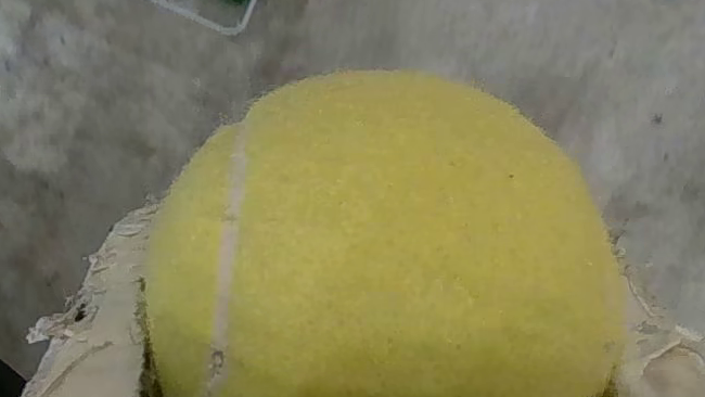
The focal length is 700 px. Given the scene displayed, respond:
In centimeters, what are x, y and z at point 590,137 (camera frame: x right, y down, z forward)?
(18.0, -4.5, 55.4)

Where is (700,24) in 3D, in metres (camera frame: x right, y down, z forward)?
(0.257, -0.128, 0.552)

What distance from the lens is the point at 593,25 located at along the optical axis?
54.9 centimetres

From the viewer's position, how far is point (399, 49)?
544 millimetres

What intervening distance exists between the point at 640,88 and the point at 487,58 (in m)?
0.118

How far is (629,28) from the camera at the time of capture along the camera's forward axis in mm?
550

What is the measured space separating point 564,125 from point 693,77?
0.333 ft

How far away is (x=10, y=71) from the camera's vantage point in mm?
531

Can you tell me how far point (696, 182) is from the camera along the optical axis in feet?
1.842

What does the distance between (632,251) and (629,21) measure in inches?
6.87

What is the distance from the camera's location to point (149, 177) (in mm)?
542

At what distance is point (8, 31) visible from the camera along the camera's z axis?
52.9cm

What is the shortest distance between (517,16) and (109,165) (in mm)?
332

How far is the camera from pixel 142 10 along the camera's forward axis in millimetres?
533
